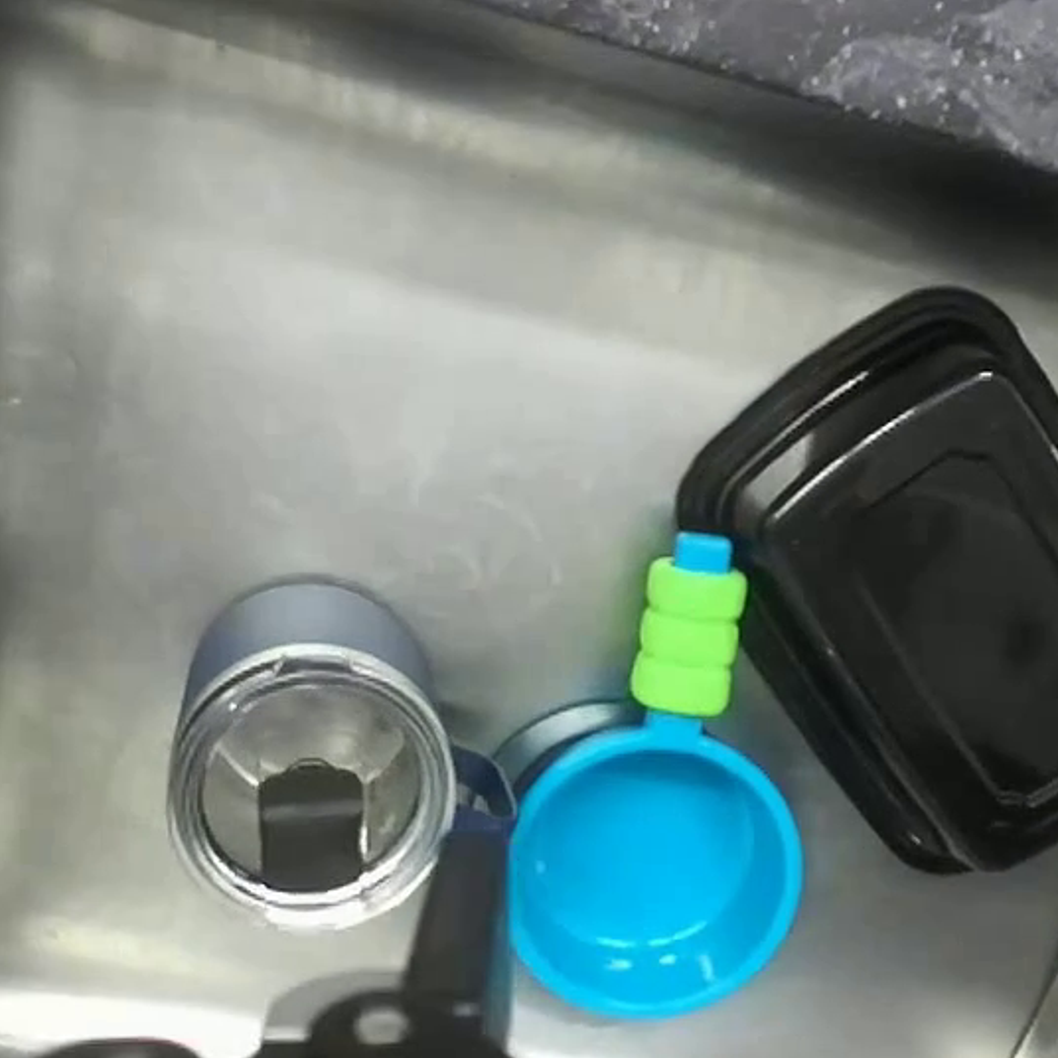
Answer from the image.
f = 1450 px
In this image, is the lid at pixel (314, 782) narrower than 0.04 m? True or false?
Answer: false
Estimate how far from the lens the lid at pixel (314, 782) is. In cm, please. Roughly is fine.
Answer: 45
